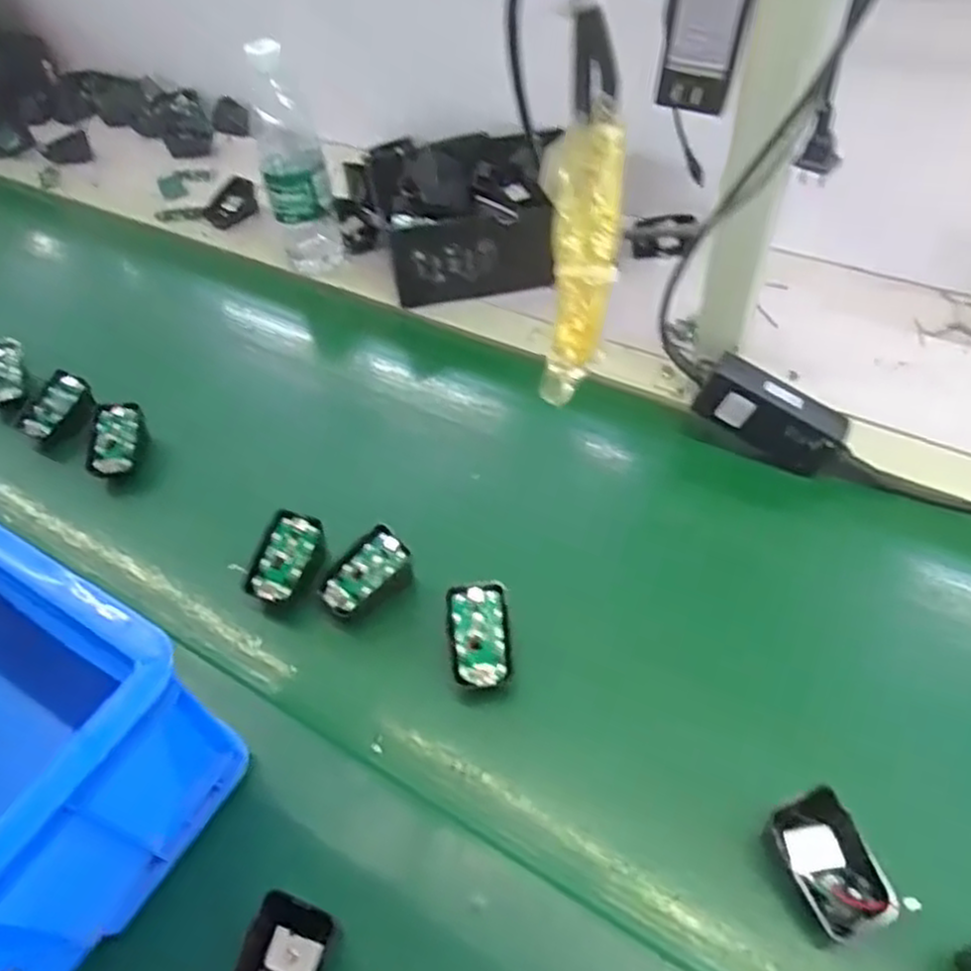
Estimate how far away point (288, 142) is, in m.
0.77
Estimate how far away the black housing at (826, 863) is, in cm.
41.3
